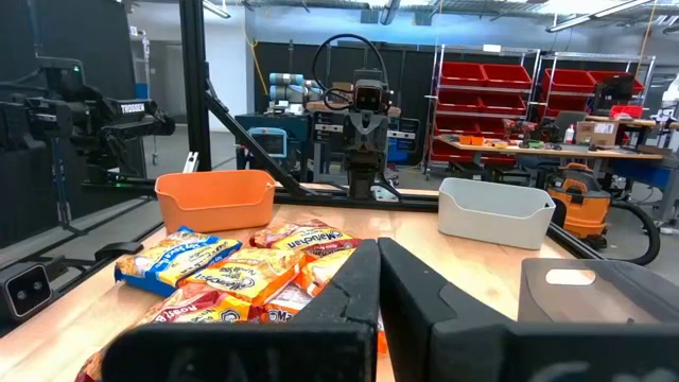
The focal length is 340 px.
1. I want to know how far the spot at 558,106 is from the camera. (in m)
roughly 4.28 meters
2. What distance separates the spot at 398,236 from the camera (m)?
roughly 0.63 meters
3. Estimate the distance that separates the spot at 398,236 and the spot at 558,106. (in m)
roughly 4.66 meters
4. Which sits further from the lens, the spot at 608,283 or the spot at 51,171?
the spot at 51,171
5. Camera-to-spot at 536,46 range (m)?
roughly 4.84 meters
6. Please report the distance between the lens and the spot at 661,72. (in m)
roughly 4.43 meters
7. Given 4.5 meters, is the spot at 607,229 nearer the camera than that?
yes
